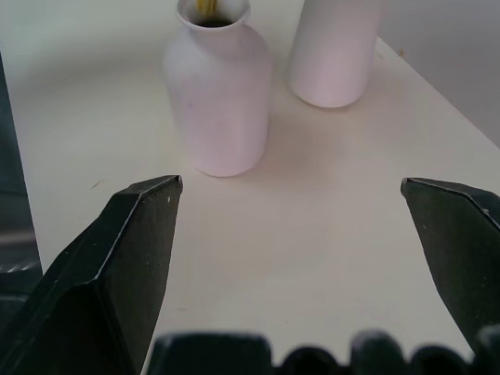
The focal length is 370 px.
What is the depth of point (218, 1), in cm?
23.8
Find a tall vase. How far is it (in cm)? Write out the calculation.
Location: (335, 20)
Opposite edges: (303, 7), (379, 24)
Span in the image = sqrt((379 - 303)^2 + (24 - 7)^2) = 78 px
True span: about 6.8 cm
Distance from the camera = focal length * true span / span in the image = 370 * 6.8 / 78 = 32.3 cm
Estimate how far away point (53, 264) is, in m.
0.061
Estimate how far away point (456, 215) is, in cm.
7.9
